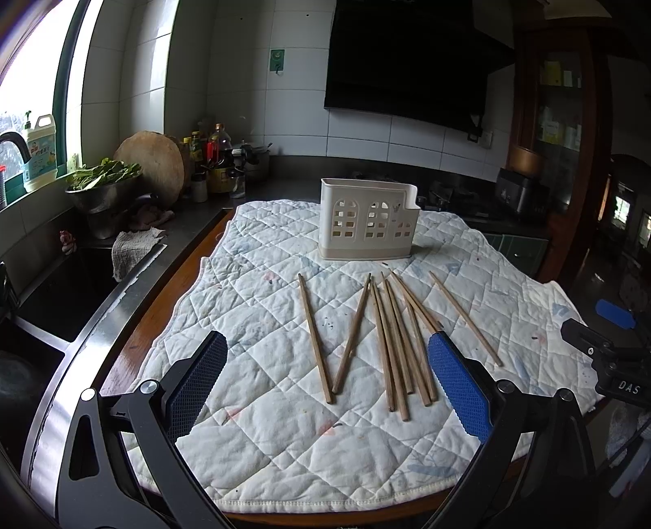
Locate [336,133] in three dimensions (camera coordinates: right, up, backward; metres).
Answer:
(0.041, 0.661, -1.162)

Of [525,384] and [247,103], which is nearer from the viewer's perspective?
[525,384]

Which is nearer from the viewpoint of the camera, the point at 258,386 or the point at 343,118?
the point at 258,386

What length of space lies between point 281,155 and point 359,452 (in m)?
1.26

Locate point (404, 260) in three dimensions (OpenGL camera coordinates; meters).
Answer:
(0.154, 0.006, -0.492)

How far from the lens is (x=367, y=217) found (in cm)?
43.8

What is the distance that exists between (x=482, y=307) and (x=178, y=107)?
1202mm

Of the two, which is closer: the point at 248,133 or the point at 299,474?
the point at 299,474

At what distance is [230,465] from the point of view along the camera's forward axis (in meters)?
0.15

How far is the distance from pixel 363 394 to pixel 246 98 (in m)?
1.33

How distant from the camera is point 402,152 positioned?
4.019ft

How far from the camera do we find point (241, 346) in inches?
10.98

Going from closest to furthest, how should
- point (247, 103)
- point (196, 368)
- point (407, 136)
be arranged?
point (196, 368) → point (247, 103) → point (407, 136)

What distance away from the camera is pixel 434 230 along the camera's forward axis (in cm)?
65.6

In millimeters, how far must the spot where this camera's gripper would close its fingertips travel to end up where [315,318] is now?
205

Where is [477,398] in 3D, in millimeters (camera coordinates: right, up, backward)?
(49, -45, -63)

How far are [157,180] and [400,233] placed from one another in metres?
0.76

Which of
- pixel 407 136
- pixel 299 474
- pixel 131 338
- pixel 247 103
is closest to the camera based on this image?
pixel 299 474

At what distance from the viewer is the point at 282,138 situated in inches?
45.42

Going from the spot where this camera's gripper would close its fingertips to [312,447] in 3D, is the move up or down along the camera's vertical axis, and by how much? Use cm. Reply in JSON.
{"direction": "down", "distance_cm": 12.9}

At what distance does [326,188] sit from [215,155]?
648mm

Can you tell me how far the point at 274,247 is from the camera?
50.9 cm

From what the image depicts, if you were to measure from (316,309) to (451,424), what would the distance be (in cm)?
23.2

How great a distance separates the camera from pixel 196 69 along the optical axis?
78.2cm

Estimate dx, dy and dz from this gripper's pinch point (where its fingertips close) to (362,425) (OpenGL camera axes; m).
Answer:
(0.033, -0.120, -0.071)

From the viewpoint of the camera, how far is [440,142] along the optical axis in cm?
119.4

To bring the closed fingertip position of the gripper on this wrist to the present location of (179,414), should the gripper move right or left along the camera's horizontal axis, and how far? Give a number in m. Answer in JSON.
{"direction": "left", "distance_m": 0.049}
